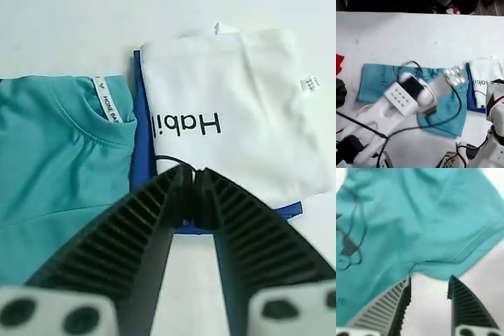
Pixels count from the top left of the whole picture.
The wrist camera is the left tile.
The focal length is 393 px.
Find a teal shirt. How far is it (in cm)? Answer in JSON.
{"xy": [18, 170], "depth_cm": 29.4}
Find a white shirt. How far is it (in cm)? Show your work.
Pixel: (226, 117)
Edge pixels: (152, 135), (302, 111)
Span in the image = sqrt((302 - 152)^2 + (135 - 111)^2) = 152 px
Actual span: about 13.1 cm
Distance from the camera = focal length * actual span / span in the image = 393 * 13.1 / 152 = 33.9 cm
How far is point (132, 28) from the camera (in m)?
0.39
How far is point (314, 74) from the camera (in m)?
0.42
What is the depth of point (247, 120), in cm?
34.0
